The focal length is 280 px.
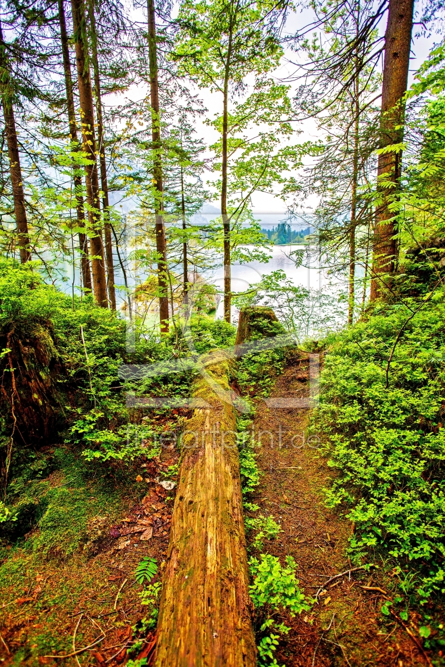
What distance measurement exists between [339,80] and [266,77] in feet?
17.2

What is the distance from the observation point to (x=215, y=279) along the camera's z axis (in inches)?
410

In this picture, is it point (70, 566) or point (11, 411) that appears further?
point (11, 411)

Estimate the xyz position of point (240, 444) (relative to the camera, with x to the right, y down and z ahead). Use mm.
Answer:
(251, 1570, 4012)

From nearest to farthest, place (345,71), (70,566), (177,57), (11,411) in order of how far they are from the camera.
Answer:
(70,566) < (11,411) < (345,71) < (177,57)

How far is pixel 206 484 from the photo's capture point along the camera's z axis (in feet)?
9.47

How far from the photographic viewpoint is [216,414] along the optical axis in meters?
4.10

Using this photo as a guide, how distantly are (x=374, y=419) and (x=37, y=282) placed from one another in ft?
15.8

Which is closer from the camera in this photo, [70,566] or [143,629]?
[143,629]

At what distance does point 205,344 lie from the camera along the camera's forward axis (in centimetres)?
712

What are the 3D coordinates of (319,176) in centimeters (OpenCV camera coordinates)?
(226, -367, 662)

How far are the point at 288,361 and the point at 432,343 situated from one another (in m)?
3.22

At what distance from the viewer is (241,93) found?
33.8 ft

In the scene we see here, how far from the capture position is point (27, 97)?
623cm

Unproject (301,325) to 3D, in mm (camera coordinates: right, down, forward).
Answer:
(2424, -237, 8734)

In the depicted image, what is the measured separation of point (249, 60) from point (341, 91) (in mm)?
5772

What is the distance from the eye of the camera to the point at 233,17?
6922mm

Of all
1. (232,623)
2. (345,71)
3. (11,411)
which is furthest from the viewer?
(345,71)

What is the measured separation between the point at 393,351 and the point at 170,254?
1134 cm

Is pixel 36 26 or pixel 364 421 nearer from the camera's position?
pixel 364 421

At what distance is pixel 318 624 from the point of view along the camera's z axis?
2.13m

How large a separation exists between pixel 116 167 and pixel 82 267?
2774 mm

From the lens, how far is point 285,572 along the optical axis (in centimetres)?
234
